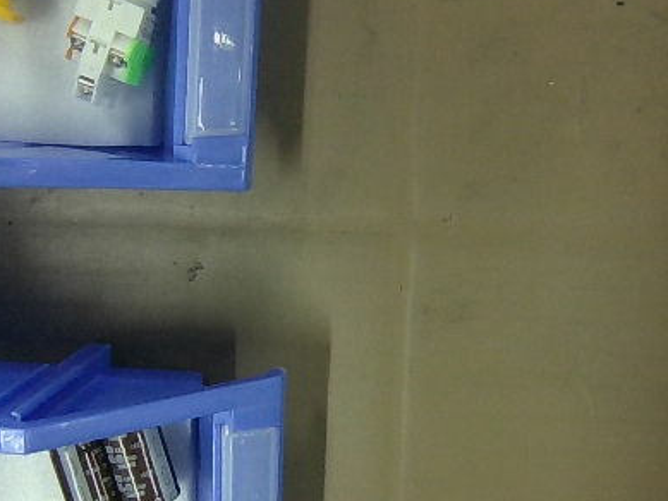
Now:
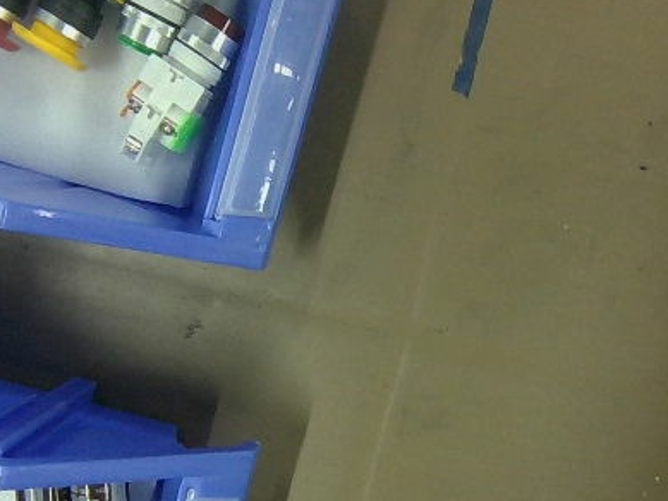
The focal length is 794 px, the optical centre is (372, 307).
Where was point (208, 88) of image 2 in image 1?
[149, 10]
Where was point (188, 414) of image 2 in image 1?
[209, 362]
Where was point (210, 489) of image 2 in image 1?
[244, 422]
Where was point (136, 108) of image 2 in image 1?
[80, 46]
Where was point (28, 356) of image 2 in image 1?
[38, 333]
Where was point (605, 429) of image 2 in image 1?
[634, 285]
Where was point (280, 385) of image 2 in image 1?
[295, 309]
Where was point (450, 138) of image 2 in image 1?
[413, 15]
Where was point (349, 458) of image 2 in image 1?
[380, 369]
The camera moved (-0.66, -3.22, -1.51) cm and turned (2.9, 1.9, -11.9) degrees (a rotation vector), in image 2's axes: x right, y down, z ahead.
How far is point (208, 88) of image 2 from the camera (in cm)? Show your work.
Same point in image 1: (149, 10)
Lens distortion: small
With the camera's turn undone = (149, 10) rotated by (-2.9, -1.9, 11.9) degrees = (187, 11)
Shift in y = 11 - 88 = -77 px
Pixels from centre = 11 - 307 = -296 px
Depth = (focal length * move down - pixels from centre * move ahead) / shift = (794 * (-3.22) - (-296) * (-1.51)) / (-77) = (-2556.68 - 446.96) / (-77) = -3003.64 / (-77) = 39.0 cm
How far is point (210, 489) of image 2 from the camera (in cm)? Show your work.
Same point in image 1: (244, 422)
Lens distortion: small
With the camera's turn undone = (244, 422) rotated by (-2.9, -1.9, 11.9) degrees = (190, 432)
Shift in y = 432 - 489 = -57 px
Pixels from centre = 432 - 307 = 125 px
Depth = (focal length * move down - pixels from centre * move ahead) / shift = (794 * (-3.22) - 125 * (-1.51)) / (-57) = (-2556.68 - (-188.75)) / (-57) = -2367.93 / (-57) = 41.5 cm
